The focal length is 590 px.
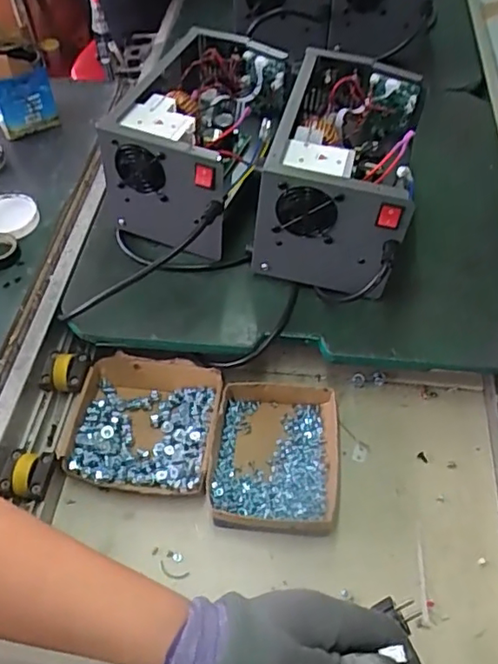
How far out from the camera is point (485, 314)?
0.736 m

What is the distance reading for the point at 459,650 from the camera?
567mm

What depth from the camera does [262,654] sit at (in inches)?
12.57

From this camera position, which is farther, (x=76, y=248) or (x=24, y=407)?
(x=76, y=248)

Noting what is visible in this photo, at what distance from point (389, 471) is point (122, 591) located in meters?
0.440

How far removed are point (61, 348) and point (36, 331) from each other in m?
0.038

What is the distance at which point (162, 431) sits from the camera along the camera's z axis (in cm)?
71.7

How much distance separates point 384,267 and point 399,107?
10.89 inches

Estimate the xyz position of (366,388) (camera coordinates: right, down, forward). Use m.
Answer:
(0.152, 0.074, 0.767)

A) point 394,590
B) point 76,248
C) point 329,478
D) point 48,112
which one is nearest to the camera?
point 394,590

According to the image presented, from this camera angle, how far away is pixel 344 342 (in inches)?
28.16

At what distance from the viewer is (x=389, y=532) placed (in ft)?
2.123

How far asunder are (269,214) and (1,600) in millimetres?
500

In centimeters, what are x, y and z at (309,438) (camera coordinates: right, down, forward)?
(7.4, 12.9, 71.0)

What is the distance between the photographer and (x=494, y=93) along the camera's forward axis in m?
1.063

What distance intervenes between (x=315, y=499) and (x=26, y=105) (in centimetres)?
76.0

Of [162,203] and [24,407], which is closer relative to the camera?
[24,407]

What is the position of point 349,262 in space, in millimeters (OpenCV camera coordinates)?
(120, -83, 713)

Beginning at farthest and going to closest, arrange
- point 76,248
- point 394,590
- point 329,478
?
point 76,248
point 329,478
point 394,590

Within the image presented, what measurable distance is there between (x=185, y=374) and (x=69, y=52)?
5.536ft

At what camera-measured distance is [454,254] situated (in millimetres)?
805

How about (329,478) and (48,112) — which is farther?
(48,112)

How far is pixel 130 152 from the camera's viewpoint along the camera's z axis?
72.0 cm
